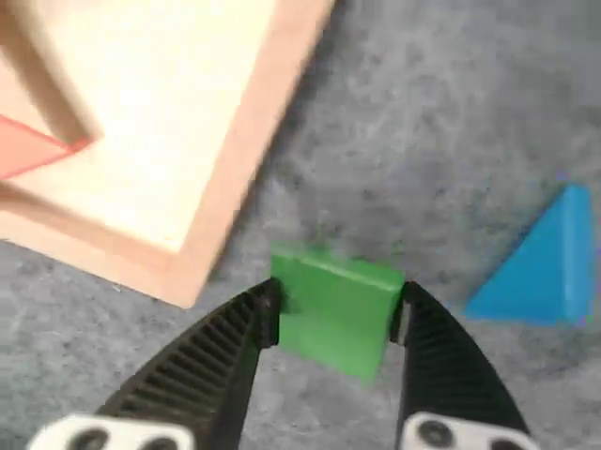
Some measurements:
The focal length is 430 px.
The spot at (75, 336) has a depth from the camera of 179 millimetres.
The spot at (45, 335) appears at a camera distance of 180 millimetres.
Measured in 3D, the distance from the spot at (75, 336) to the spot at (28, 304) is 22 millimetres.
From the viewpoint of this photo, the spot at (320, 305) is 141 millimetres away.
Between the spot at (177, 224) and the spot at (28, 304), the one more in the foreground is the spot at (177, 224).
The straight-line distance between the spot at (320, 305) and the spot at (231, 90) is 73 millimetres.
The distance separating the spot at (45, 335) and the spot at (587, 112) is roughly 209 millimetres.
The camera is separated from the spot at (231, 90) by 118 millimetres.
